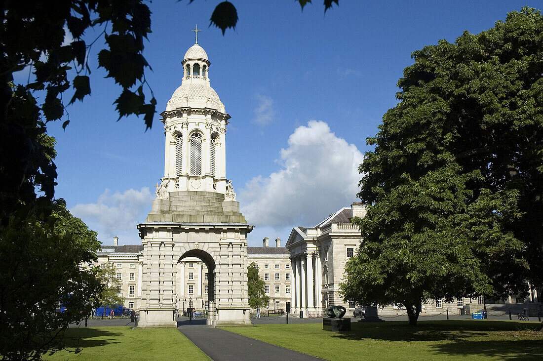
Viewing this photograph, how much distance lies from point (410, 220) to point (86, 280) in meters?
15.6

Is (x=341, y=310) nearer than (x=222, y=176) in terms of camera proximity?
Yes

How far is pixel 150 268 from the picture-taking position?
3628 cm

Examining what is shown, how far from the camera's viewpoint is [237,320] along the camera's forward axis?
3669 centimetres

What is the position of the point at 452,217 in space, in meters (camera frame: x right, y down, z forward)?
(8.27, 1.69, 23.00)

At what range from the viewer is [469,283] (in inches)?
883

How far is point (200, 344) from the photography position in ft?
74.5

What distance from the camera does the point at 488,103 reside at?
901 inches

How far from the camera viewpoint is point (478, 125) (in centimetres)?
2567

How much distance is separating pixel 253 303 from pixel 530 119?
53.0 meters

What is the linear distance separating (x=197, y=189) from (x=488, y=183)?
2142 centimetres

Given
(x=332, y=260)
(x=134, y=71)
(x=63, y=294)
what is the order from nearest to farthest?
1. (x=134, y=71)
2. (x=63, y=294)
3. (x=332, y=260)

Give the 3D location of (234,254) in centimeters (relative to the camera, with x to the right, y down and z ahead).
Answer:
(-273, 550, 3747)

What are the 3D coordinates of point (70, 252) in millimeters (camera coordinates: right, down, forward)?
(-4749, 1690, 11914)

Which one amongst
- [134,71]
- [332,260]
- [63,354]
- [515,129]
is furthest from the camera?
[332,260]

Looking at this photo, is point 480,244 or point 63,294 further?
point 480,244

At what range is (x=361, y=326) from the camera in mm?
39469

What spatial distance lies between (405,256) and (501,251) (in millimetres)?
4059

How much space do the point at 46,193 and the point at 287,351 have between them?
1507cm

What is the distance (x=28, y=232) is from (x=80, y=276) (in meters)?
4.64

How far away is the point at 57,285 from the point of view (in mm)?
10070

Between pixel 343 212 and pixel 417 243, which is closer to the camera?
pixel 417 243

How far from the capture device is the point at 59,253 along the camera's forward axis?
10.9 meters
